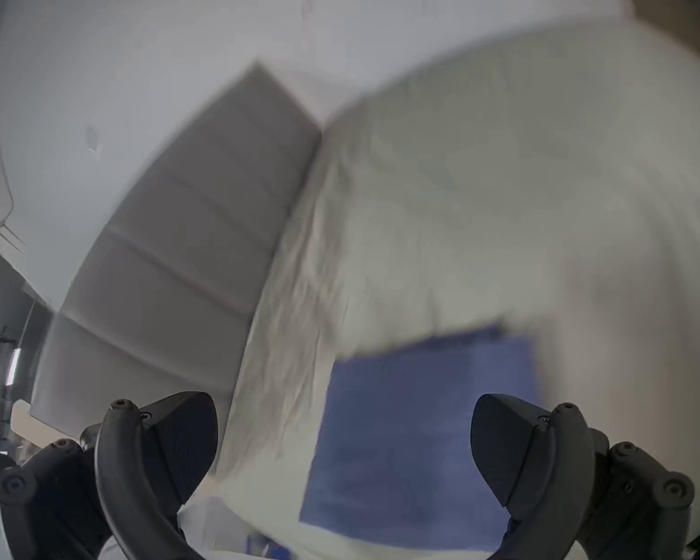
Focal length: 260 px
additional distance the spot at pixel (x=154, y=100) beyond the spot at pixel (x=462, y=398): 569 mm
closer to camera (the spot at pixel (x=271, y=429) vs the spot at pixel (x=475, y=72)): the spot at pixel (x=271, y=429)
Distance (the spot at pixel (x=154, y=100), the spot at pixel (x=271, y=429)): 1446 mm
larger camera distance the spot at pixel (x=418, y=356) or the spot at pixel (x=410, y=253): the spot at pixel (x=410, y=253)
camera-to-spot at pixel (x=462, y=181) distance: 360 mm
the spot at pixel (x=462, y=181) / the spot at pixel (x=462, y=398) distance: 311 mm
